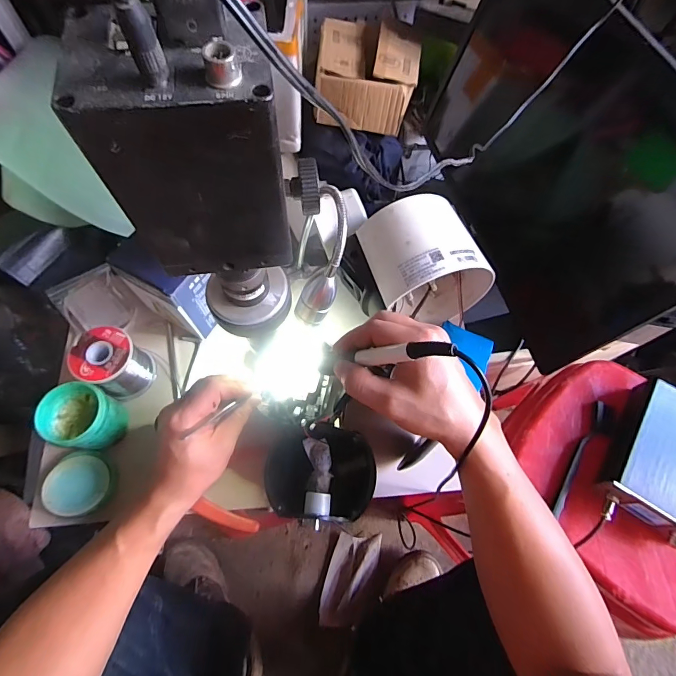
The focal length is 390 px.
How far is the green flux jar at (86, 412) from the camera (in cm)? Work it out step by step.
Edges: (33, 417), (128, 417)
Physical span ≈ 9.9 cm
Apparent span = 128 - 33 = 95 px
Depth = focal length · physical span / apparent span = 390 · 9.9 / 95 = 40.6 cm
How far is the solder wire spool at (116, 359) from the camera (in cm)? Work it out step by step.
Edges: (74, 342), (154, 380)
Physical span ≈ 9.8 cm
Apparent span = √((154 - 74)² + (380 - 342)²) = 89 px
Depth = focal length · physical span / apparent span = 390 · 9.8 / 89 = 42.9 cm
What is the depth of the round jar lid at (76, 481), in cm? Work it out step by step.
Edges: (41, 486), (112, 487)
Physical span ≈ 7.4 cm
Apparent span = √((112 - 41)² + (487 - 486)²) = 71 px
Depth = focal length · physical span / apparent span = 390 · 7.4 / 71 = 40.6 cm
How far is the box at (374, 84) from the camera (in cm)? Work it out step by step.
Edges: (369, 21), (369, 132)
Physical span ≈ 24.5 cm
Apparent span = 132 - 21 = 111 px
Depth = focal length · physical span / apparent span = 390 · 24.5 / 111 = 86.1 cm
